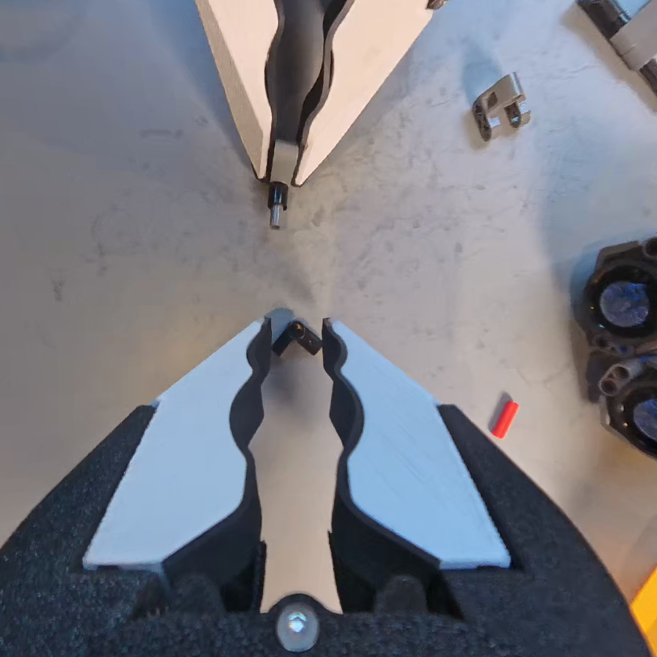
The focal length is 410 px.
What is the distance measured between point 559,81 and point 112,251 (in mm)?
185

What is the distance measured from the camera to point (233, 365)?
0.106 meters

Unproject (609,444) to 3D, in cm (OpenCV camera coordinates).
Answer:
(11.8, 5.2, 17.8)

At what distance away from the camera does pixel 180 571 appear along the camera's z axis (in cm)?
5.8

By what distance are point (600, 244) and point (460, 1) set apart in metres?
0.108

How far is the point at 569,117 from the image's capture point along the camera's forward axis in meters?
0.174

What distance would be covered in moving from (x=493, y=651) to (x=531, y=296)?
0.149 metres

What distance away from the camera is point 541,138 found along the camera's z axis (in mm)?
173

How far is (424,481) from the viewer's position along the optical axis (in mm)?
75

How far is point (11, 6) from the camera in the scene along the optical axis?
151 mm

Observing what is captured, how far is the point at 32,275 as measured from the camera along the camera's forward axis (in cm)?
15.2

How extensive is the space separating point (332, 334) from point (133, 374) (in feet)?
0.287

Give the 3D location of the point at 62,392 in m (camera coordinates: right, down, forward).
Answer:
(-0.107, 0.027, 0.153)

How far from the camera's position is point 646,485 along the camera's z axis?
0.589 feet

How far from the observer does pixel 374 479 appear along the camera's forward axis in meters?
0.075

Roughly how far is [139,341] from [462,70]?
16.3 cm

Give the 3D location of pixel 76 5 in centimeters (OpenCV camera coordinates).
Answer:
(-9.3, -11.6, 15.4)
